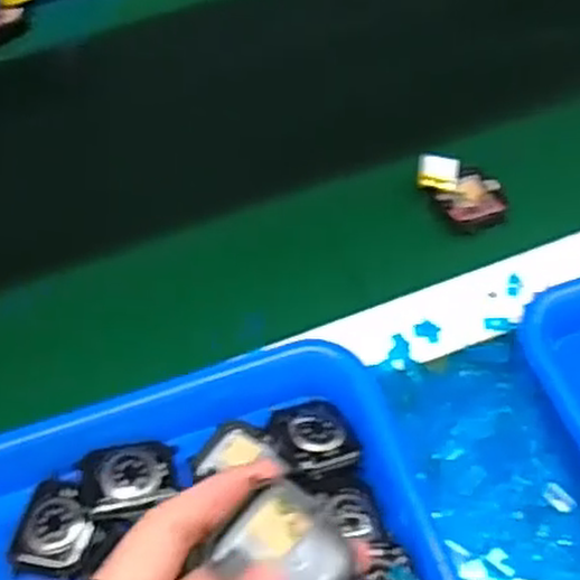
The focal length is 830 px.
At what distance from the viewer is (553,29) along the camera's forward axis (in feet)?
3.85

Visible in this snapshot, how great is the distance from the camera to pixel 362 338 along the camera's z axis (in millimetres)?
442

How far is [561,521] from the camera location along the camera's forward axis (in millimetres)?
380

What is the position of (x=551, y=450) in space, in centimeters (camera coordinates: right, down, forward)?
(12.7, 7.8, 39.8)

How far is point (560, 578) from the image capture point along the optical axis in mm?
367

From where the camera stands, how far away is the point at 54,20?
0.65 m

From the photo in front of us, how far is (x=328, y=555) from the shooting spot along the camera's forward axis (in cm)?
27.0

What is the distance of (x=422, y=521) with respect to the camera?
360 millimetres

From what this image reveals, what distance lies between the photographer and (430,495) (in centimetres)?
38.9

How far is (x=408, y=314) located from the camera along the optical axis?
45.1 centimetres

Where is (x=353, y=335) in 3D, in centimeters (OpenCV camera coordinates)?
(3.5, 2.4, 44.6)
